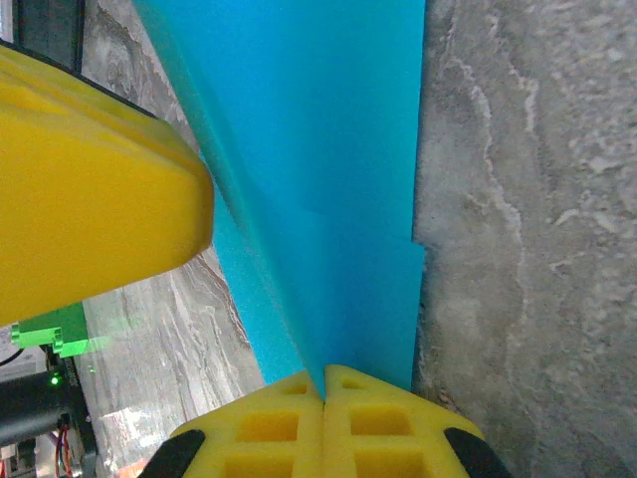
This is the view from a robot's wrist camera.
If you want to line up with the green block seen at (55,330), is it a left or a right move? I'd say left.
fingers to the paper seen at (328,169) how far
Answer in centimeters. It measures 5.2 centimeters.
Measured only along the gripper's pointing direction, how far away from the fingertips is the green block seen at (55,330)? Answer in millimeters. Approx. 203 millimeters.
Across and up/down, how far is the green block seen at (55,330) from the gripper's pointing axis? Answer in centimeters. Move 23.2 centimeters left and 14.4 centimeters down.
